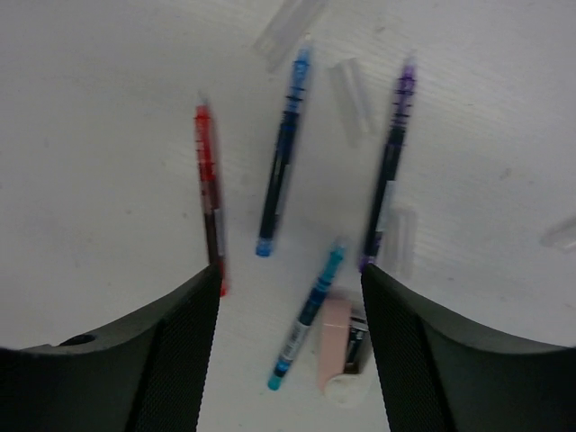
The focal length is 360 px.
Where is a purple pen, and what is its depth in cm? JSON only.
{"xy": [407, 81], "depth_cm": 17.8}
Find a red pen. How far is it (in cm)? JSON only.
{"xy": [207, 143], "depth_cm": 19.8}
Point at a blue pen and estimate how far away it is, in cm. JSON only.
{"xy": [319, 292], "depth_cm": 21.7}
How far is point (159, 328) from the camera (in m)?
0.084
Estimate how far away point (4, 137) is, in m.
0.212
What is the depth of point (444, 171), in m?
0.194
